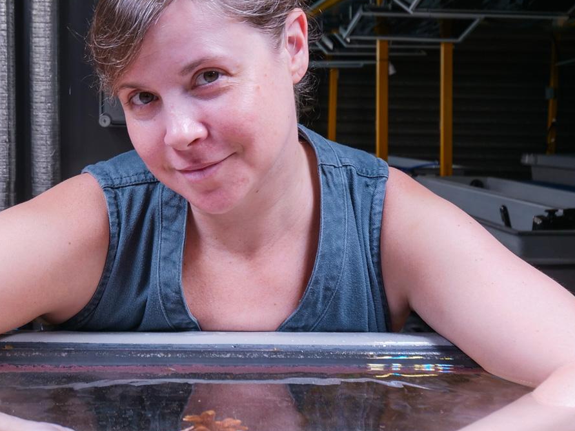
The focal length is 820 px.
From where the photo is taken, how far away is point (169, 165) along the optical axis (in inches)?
43.0

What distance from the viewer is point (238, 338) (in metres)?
1.14

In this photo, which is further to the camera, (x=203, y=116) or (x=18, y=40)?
(x=18, y=40)

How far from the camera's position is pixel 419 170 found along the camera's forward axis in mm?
7008

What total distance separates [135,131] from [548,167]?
18.8 feet

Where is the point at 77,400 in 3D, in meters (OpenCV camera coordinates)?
(-0.24, 0.21, 0.92)

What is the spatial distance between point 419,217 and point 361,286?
0.15 metres

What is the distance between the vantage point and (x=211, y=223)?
1319 mm

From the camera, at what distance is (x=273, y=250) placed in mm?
1353

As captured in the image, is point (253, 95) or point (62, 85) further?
point (62, 85)

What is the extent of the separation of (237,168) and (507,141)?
1004 cm

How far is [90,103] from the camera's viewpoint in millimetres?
3181

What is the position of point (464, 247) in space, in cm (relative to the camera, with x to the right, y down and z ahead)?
(25, 4, 120)

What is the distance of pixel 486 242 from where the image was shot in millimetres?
1214

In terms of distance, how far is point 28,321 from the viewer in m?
1.20

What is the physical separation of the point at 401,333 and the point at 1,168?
2120 mm

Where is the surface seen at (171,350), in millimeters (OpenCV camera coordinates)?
(-157, 183, 1097)

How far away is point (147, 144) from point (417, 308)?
50 cm

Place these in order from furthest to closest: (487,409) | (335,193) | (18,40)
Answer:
(18,40) > (335,193) > (487,409)

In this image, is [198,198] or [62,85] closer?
[198,198]

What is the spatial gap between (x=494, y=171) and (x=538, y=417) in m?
9.82

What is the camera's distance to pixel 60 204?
1.23 metres

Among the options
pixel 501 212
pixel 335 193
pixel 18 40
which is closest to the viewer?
pixel 335 193
